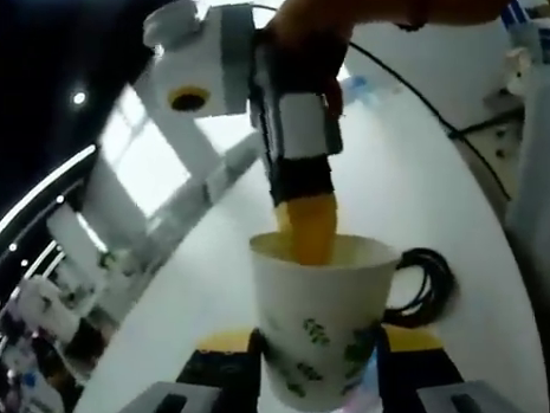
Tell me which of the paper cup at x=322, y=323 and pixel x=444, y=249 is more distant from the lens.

pixel x=444, y=249

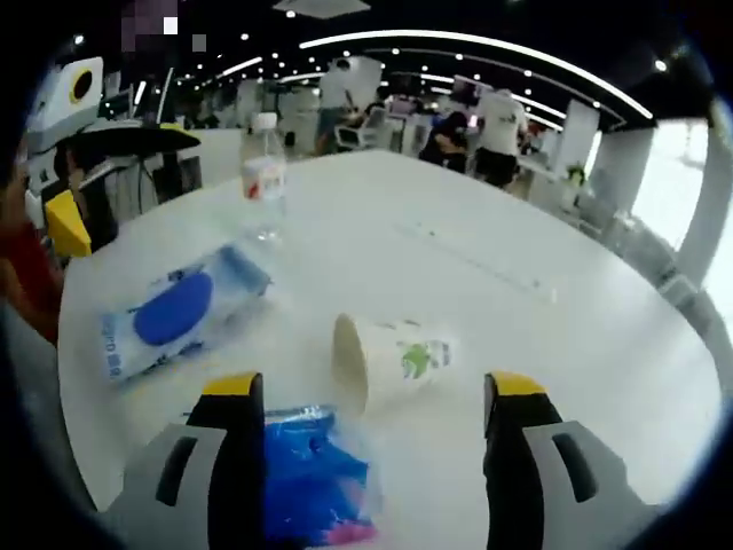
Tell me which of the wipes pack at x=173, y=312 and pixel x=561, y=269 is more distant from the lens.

pixel x=561, y=269

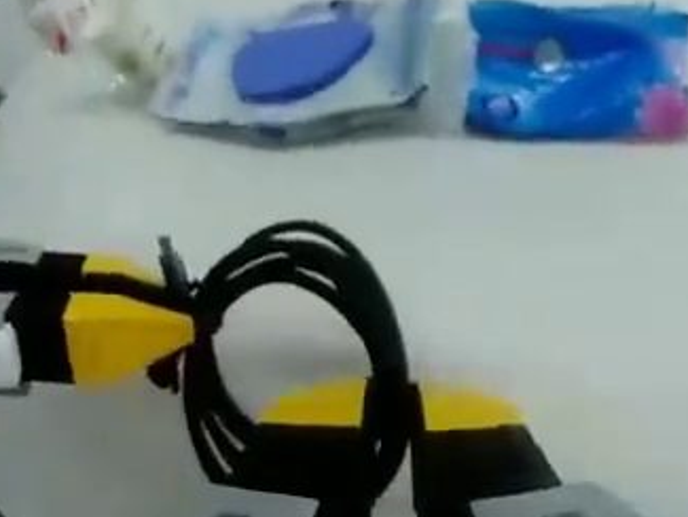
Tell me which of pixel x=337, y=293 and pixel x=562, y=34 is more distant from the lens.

pixel x=562, y=34

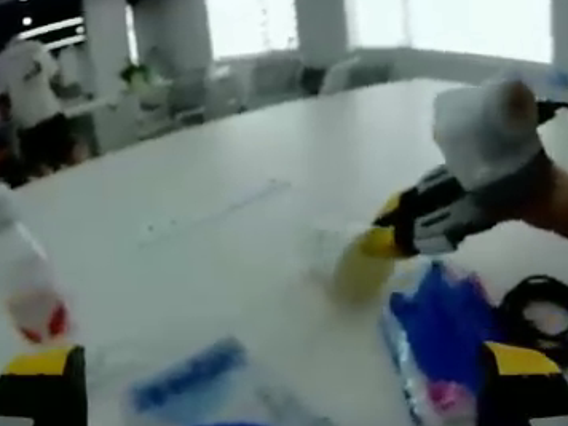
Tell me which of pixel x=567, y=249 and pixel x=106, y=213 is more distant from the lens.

pixel x=106, y=213

